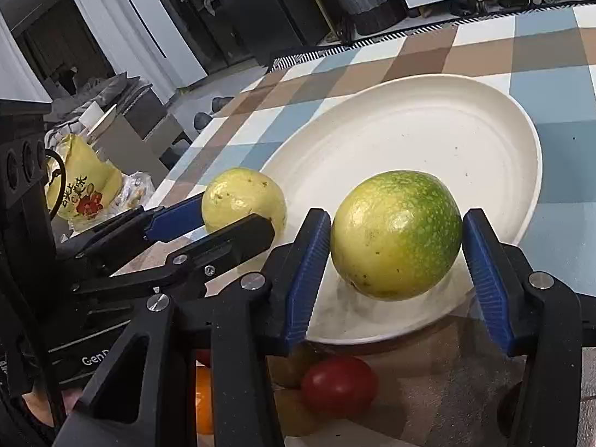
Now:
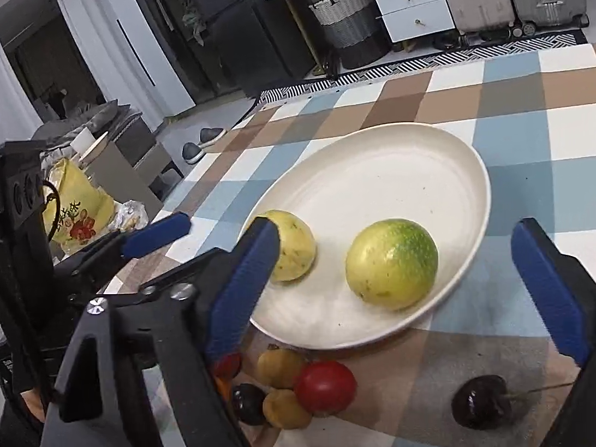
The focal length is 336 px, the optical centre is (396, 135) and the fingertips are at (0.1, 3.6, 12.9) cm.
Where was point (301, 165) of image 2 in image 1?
[313, 124]
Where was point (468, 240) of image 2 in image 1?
[514, 209]
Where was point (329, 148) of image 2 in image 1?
[345, 104]
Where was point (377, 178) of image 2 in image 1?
[401, 137]
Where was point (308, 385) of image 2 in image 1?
[319, 385]
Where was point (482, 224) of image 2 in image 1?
[534, 189]
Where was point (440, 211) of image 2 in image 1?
[476, 174]
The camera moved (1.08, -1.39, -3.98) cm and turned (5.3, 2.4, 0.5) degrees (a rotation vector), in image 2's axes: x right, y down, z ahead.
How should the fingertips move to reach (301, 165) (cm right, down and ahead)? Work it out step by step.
Same point in image 1: (313, 124)
Lens distortion: too large to triangulate
Estimated depth ≈ 34.6 cm
Right of the camera ≈ -10.1 cm
Down from the camera ≈ 3.2 cm
From the fingertips = (right, down, depth) − fingertips = (-10.1, 3.2, 34.6) − (0.1, 3.6, 12.9) = (-10.2, -0.4, 21.7) cm
Would the fingertips close on that exact spot? no
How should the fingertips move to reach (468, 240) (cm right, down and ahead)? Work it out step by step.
Same point in image 1: (514, 209)
Lens distortion: too large to triangulate
Estimated depth ≈ 22.4 cm
Right of the camera ≈ 5.0 cm
Down from the camera ≈ 7.4 cm
From the fingertips = (right, down, depth) − fingertips = (5.0, 7.4, 22.4) − (0.1, 3.6, 12.9) = (4.9, 3.8, 9.5) cm
Would the fingertips close on that exact spot? no
